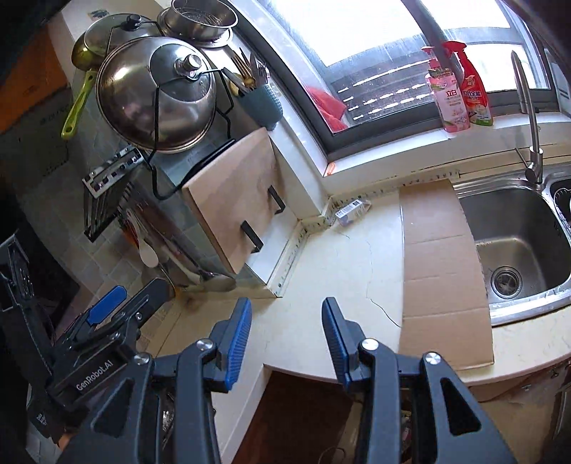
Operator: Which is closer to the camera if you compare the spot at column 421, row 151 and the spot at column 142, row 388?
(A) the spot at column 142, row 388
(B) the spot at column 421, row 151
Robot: A
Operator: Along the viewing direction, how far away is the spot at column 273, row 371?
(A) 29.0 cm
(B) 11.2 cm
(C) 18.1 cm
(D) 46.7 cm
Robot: D
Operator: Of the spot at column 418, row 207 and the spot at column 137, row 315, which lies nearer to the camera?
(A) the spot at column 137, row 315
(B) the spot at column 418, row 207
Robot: A
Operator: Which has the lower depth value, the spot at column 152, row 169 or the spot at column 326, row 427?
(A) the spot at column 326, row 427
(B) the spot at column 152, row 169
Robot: B
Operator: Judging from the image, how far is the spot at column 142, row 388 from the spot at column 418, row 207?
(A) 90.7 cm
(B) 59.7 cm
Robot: B
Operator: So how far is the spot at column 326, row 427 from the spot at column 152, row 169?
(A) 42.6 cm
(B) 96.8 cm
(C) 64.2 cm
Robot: B
